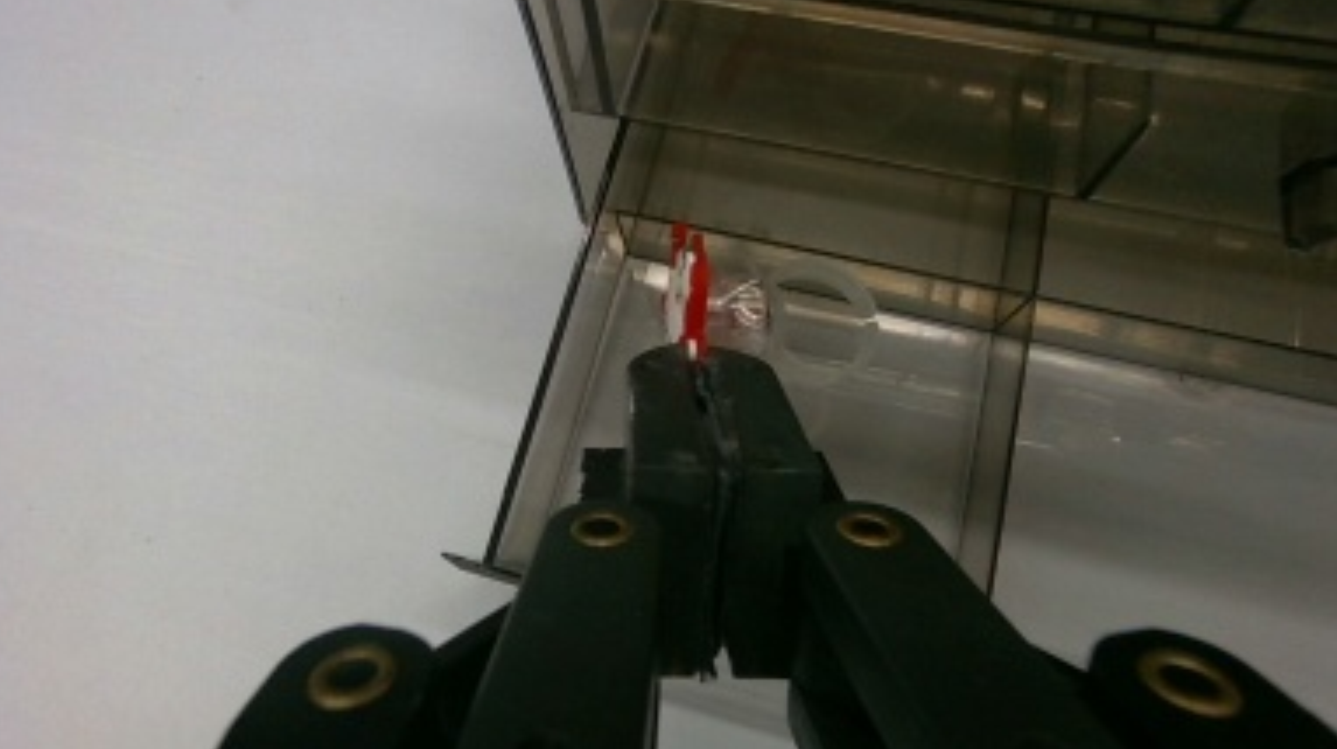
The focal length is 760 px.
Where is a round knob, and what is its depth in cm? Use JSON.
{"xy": [1331, 197], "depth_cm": 8.9}
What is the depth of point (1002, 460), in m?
0.14
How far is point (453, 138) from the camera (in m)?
0.17
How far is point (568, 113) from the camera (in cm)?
12.3
